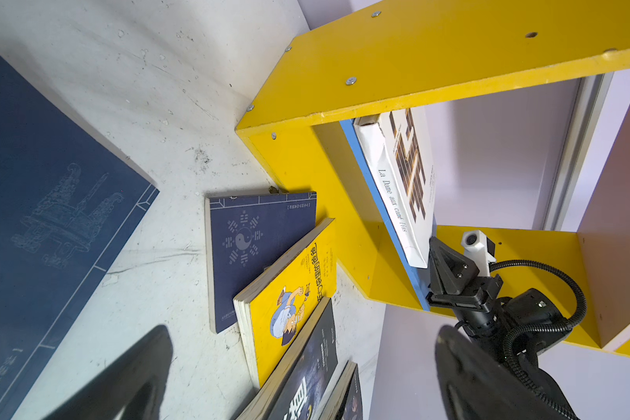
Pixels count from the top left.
If a horizontal line swept up the image from its bottom edge, which would it touch first, the large white book @ (392, 133) or the navy book @ (44, 203)?
A. the large white book
B. the navy book
=> B. the navy book
Is the list [the large white book @ (392, 133), the yellow book @ (278, 301)] already sorted by image x from smallest to largest, with x growing rightward?
A. no
B. yes
=> A. no
If a cloth is pulled across the picture starting from the right edge, which gets covered first: the yellow book @ (278, 301) or the large white book @ (392, 133)?
A. the yellow book
B. the large white book
=> B. the large white book
If a robot cleared objects in order of distance from the camera, farthest first, would the large white book @ (392, 133) be cleared before the navy book @ (44, 203)?
A. no
B. yes
=> B. yes
Using a depth slice that isolates whichever of the large white book @ (392, 133) and the navy book @ (44, 203) is nearer, would the slice contain the navy book @ (44, 203)?
A. no
B. yes
=> B. yes
Splitting the photo down the middle, which half would be safe to throw away if the navy book @ (44, 203) is needed, left or right?
A. left
B. right
=> B. right
